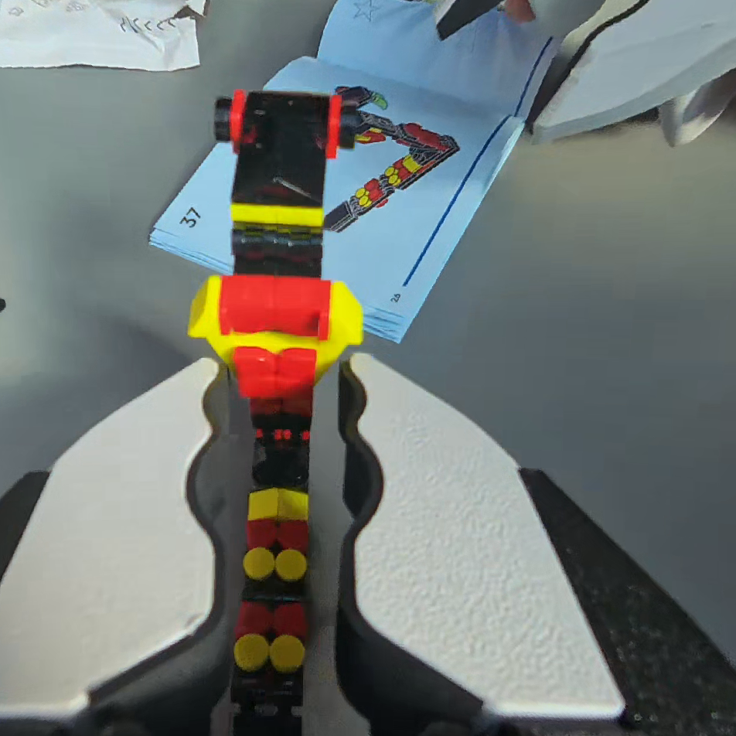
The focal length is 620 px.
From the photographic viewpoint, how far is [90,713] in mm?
57

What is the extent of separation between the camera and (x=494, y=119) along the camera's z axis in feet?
0.891

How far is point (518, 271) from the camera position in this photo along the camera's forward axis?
0.237 m

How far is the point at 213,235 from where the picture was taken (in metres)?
0.230

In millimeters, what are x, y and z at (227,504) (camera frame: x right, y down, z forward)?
(-42, 40, 172)

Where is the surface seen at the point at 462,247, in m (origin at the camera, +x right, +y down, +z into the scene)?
(0.032, -0.044, 0.243)

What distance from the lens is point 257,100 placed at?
0.129 meters

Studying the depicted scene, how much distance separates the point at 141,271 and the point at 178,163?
0.207 ft

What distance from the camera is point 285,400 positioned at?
135 mm

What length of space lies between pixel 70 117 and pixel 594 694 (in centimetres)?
29.8

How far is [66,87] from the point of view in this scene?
28.6cm

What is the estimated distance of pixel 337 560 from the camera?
6.55 inches

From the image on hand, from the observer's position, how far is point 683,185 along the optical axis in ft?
0.899

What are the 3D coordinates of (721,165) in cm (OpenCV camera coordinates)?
(14.0, -8.1, 28.3)
